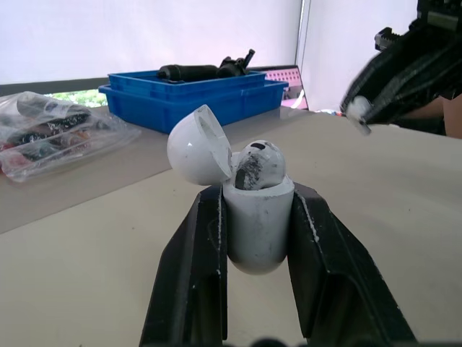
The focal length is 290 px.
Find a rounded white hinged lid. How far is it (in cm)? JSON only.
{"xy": [198, 144], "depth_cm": 7.1}
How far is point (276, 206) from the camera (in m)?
0.07
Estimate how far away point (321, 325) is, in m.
0.07
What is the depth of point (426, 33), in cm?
15.5
